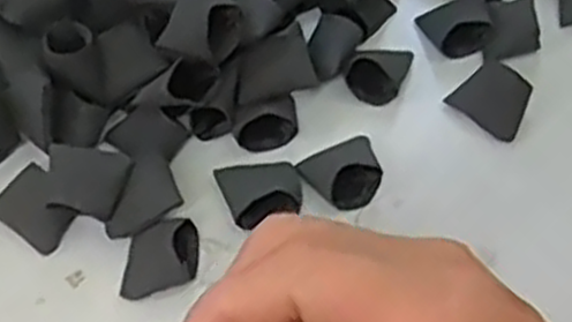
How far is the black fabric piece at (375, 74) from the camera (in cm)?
50.1
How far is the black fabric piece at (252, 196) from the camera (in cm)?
45.8
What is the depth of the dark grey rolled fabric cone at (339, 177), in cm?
46.5
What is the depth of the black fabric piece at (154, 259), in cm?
43.7
